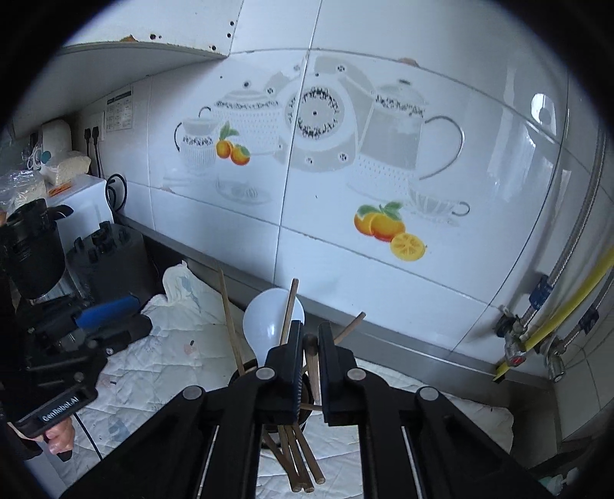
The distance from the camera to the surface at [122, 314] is 5.7 inches.
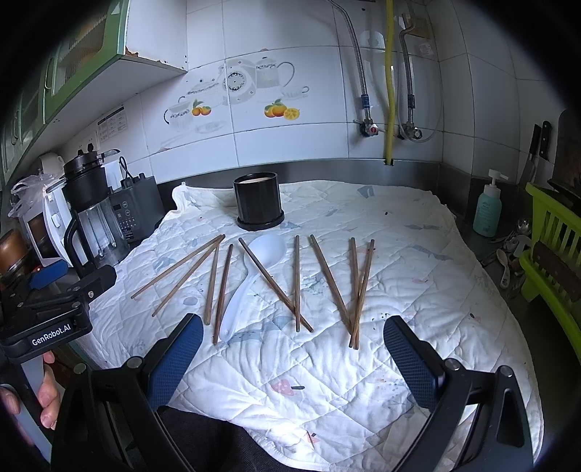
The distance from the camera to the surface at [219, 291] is 12.8 inches.
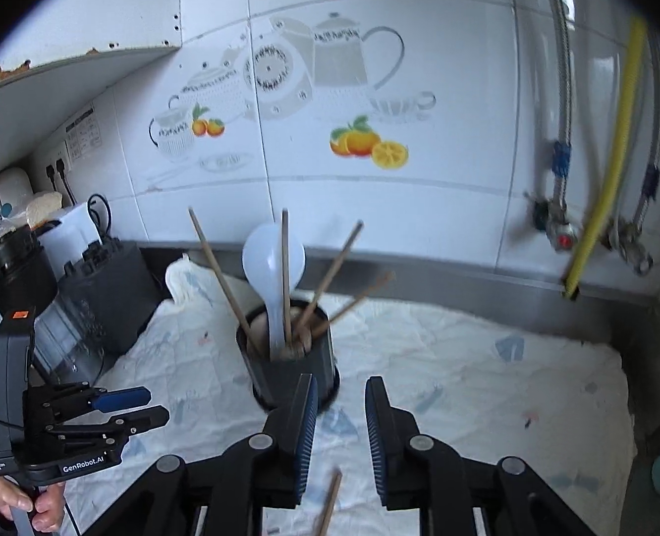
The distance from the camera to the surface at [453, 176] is 13.7 inches.
